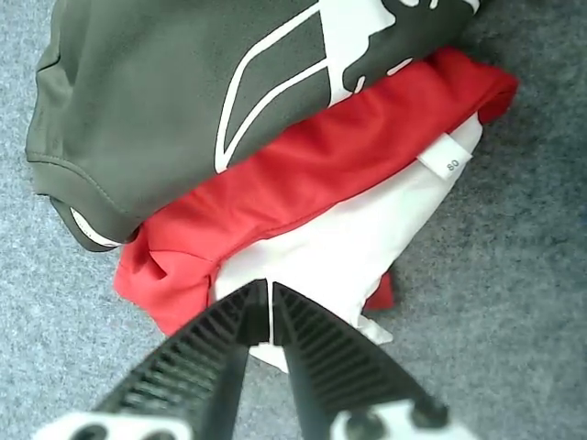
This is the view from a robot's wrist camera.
Operator: Check: the red shirt @ x=321, y=165 nearer than 250 mm to camera?
Options: Yes | No
Robot: Yes
Operator: What's the difference between how far the spot at pixel x=79, y=307 is and how far the white shirt @ x=339, y=248 is from the camera?
Options: 56 mm | 34 mm | 92 mm | 152 mm
Robot: 92 mm
Operator: Distance of the spot at pixel x=79, y=307 relative to the white shirt @ x=339, y=248?
Options: 760 mm | 385 mm | 1498 mm | 195 mm
Robot: 195 mm
Operator: Estimate the camera's range to the spot at pixel x=512, y=409.
Options: 104 mm | 224 mm | 480 mm
Robot: 224 mm
